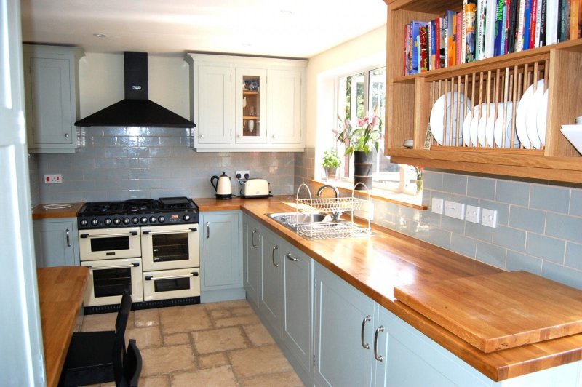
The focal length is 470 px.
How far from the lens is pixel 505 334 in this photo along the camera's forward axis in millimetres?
1446

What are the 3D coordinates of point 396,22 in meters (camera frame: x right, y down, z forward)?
(0.56, -0.91, 2.49)

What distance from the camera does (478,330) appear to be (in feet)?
4.82

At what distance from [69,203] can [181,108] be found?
1.41 m

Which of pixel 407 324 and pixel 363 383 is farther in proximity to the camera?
pixel 363 383

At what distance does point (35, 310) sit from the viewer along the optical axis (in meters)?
0.97

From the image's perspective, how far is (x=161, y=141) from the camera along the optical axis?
185 inches

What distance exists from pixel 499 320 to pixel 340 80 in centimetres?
329

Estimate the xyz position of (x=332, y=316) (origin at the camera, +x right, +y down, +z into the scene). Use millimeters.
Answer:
(219, 653, 2496)

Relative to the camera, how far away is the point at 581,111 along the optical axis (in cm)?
160

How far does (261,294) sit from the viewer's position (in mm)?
3887

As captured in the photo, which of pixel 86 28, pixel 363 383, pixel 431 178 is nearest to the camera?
pixel 363 383

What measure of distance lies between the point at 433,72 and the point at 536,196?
0.73 meters

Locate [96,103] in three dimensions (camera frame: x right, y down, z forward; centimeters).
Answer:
(-186, -86, 448)

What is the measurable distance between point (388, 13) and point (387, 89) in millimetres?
406

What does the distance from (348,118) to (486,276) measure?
2545 millimetres

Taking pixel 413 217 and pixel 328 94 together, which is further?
pixel 328 94

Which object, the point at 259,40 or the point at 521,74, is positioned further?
the point at 259,40

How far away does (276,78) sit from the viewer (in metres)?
4.67

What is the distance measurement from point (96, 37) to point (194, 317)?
247 cm

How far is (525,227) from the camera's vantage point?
7.11 ft

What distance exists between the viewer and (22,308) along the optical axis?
903 mm

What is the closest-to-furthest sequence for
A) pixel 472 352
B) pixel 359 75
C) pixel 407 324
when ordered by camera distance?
1. pixel 472 352
2. pixel 407 324
3. pixel 359 75
